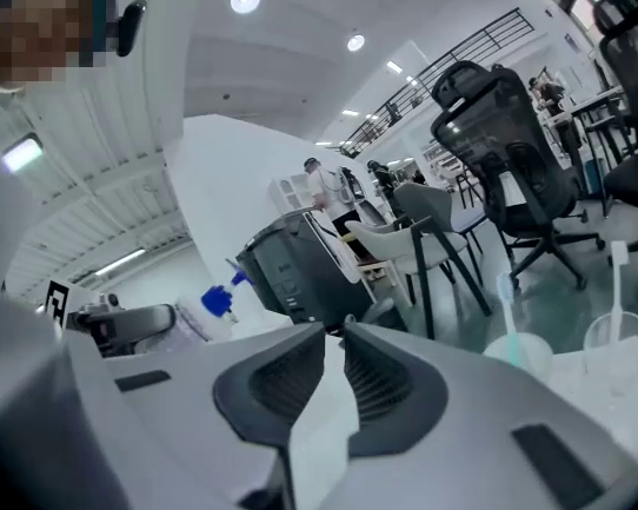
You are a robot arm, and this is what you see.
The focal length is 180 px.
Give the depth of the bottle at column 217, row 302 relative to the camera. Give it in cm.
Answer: 17.0cm.
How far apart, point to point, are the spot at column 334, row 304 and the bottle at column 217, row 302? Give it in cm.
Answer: 122.9cm.
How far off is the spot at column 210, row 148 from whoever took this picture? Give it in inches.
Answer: 89.8in.
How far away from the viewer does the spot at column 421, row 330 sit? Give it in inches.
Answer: 36.7in.
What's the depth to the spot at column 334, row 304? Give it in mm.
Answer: 1333mm.
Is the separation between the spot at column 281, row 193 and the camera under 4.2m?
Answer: Yes.
